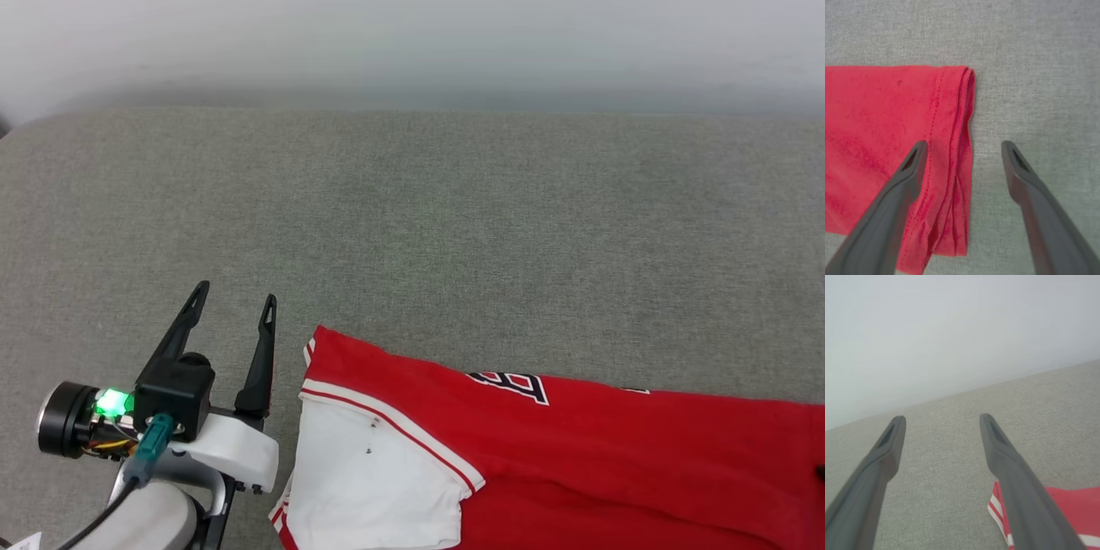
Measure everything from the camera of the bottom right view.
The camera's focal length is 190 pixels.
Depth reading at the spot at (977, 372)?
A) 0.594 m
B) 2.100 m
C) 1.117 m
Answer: A
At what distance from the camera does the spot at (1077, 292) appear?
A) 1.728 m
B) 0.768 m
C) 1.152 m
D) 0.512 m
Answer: D
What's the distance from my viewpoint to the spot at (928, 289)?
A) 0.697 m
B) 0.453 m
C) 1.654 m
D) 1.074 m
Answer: B
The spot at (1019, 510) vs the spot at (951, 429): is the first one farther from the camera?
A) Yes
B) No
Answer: B
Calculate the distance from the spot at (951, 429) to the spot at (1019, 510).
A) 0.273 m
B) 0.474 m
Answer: A
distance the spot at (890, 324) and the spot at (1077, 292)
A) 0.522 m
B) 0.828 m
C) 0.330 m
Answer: A
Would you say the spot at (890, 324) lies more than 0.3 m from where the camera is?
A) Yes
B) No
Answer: A
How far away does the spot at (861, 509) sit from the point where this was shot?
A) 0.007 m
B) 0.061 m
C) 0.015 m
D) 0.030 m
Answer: B
